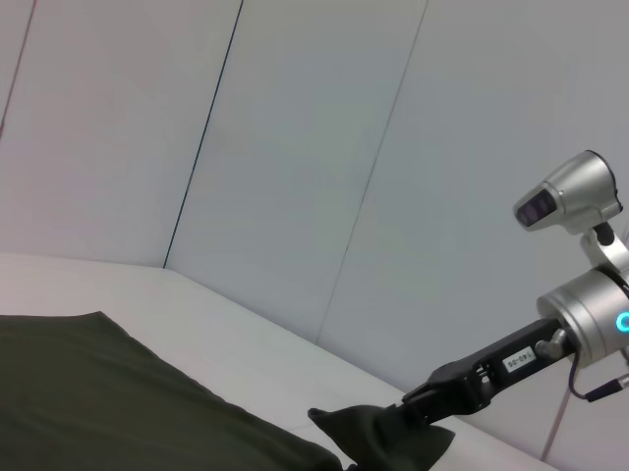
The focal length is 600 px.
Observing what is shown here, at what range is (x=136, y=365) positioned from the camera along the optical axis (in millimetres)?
616

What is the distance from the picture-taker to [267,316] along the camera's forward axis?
1.01m

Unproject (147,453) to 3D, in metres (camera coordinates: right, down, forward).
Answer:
(-0.122, 0.164, 0.459)

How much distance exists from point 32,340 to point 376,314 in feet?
1.58

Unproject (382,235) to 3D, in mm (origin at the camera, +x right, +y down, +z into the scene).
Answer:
(113, -4, 905)

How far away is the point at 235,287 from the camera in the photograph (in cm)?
105.9

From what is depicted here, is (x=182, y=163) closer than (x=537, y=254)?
No

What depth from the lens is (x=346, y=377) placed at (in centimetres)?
82.4

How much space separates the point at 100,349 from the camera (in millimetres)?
630

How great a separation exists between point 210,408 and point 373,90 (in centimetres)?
57.1

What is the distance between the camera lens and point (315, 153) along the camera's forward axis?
987mm

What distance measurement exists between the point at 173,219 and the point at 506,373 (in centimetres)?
78.2

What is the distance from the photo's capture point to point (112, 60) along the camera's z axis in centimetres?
94.5

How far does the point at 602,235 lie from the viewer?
0.50 meters

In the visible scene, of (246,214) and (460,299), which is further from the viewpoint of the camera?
(246,214)

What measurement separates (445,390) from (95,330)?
404 millimetres

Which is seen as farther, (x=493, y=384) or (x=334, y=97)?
(x=334, y=97)

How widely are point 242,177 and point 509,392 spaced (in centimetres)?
56.8

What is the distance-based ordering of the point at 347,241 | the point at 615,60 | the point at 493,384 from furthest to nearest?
1. the point at 347,241
2. the point at 615,60
3. the point at 493,384

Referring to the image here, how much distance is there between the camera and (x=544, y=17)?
79.9 centimetres

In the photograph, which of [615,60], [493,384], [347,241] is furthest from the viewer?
[347,241]

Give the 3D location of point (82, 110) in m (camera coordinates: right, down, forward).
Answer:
(-0.347, -0.197, 0.928)

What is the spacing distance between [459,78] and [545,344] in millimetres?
496
